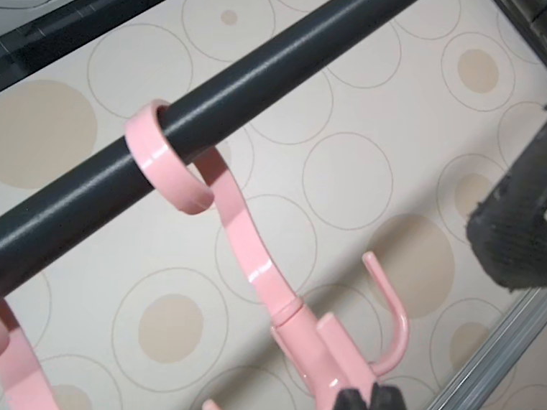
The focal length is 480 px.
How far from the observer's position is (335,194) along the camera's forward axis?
0.534 m

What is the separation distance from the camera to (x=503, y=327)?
0.509 meters

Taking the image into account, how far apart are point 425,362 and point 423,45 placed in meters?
0.348

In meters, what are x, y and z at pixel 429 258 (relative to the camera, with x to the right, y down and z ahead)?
(0.177, 0.055, 0.530)

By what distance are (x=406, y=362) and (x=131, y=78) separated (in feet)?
1.325

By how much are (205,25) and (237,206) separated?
16.93 inches

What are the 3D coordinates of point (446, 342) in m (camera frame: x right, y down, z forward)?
(0.190, 0.139, 0.519)

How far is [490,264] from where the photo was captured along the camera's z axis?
0.350 ft

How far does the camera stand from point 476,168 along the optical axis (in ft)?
1.794

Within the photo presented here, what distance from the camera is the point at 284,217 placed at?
52.7 centimetres

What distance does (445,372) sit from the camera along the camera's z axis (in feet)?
1.689

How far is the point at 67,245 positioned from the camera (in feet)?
0.512

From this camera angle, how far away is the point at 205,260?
1.694ft

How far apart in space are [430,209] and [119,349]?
13.30 inches

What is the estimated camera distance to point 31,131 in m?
0.524

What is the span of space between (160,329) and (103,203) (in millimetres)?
371

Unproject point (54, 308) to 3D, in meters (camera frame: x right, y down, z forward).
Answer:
(-0.191, 0.083, 0.504)

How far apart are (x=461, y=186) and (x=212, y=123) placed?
0.455 m
